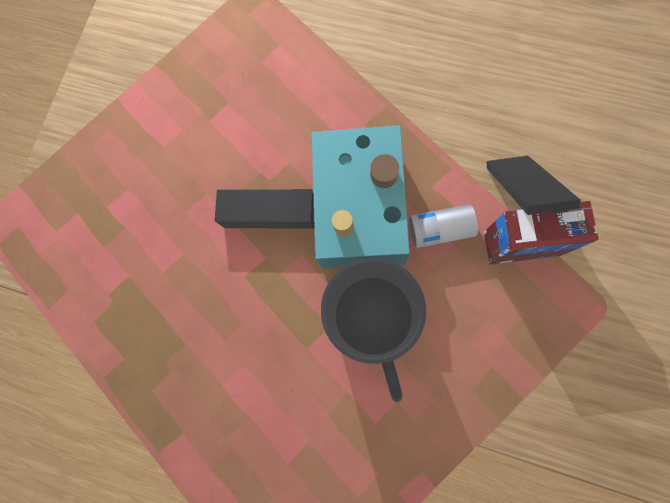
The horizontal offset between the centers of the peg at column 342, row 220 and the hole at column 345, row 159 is 66 millimetres.
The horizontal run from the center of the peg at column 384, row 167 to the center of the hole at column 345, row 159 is 40 millimetres.
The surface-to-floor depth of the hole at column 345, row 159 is 5 millimetres.
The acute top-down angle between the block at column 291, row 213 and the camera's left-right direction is 2°.
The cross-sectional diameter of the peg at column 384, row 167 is 26 millimetres.
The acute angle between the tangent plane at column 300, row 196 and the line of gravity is 90°.
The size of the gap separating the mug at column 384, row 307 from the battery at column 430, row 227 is 38 millimetres.
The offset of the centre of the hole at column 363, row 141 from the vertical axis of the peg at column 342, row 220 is 85 millimetres.
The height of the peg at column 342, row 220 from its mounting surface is 28 millimetres.
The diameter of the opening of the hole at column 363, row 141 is 14 millimetres.
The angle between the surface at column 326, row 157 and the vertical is 90°.
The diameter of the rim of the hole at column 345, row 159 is 12 millimetres.
